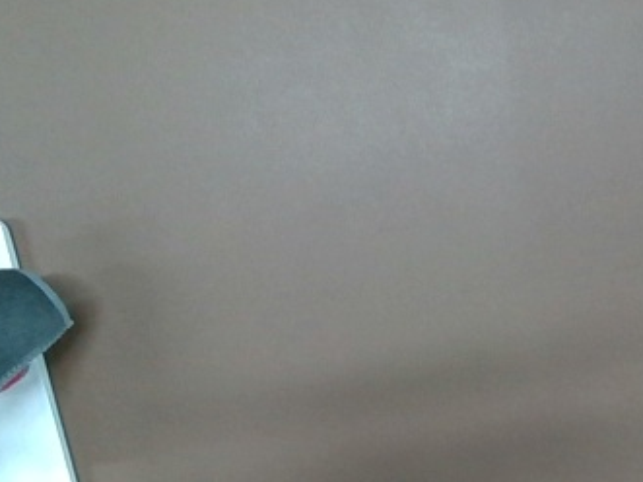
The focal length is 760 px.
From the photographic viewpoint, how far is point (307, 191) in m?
0.558

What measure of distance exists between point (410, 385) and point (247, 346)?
125 millimetres

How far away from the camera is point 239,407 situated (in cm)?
57.8

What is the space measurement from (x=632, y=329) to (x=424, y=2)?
0.279m

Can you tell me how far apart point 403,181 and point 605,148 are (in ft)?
0.484

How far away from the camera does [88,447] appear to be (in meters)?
0.599

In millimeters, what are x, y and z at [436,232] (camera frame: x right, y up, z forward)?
(84, 6, 546)

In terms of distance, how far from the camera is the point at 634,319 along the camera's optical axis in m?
0.530

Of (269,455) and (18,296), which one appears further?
(269,455)

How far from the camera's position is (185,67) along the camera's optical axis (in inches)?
22.19

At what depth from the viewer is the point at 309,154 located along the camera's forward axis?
0.556 metres

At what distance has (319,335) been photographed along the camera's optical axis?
56.5 centimetres

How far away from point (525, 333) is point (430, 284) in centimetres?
8.0

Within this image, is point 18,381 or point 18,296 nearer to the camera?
point 18,296

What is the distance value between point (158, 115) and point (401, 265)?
20.3 centimetres

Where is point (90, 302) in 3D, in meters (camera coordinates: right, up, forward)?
(-0.169, -0.047, 0.589)

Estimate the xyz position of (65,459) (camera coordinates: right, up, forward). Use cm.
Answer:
(-19.3, -16.7, 59.7)

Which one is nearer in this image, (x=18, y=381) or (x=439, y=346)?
(x=439, y=346)

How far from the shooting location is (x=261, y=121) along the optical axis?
559 mm

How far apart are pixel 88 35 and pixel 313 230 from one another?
0.206 metres

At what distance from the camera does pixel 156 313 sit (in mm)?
582
